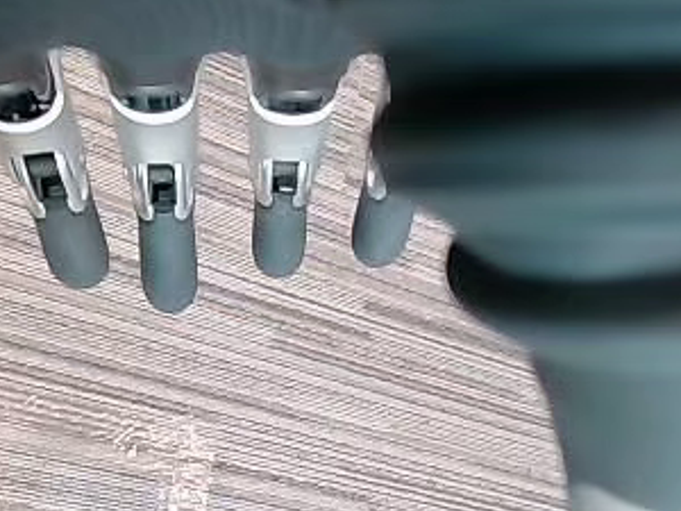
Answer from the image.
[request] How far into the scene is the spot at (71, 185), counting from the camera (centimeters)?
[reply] Roughly 14.4 centimeters from the viewpoint.
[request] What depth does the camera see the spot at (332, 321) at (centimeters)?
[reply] I'd estimate 68.7 centimeters.
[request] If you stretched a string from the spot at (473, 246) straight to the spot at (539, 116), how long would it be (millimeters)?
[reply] roughly 14 millimeters
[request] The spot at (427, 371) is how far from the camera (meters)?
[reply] The depth is 0.730 meters.
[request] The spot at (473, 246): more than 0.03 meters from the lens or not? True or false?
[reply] true
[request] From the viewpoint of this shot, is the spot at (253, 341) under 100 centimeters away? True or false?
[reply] true
